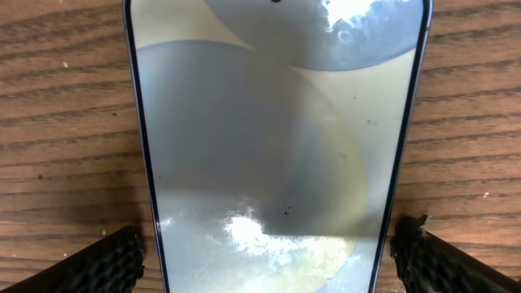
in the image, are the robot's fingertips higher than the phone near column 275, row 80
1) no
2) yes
1) no
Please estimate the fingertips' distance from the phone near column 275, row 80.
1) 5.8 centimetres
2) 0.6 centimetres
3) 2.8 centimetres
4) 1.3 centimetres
1) 5.8 centimetres
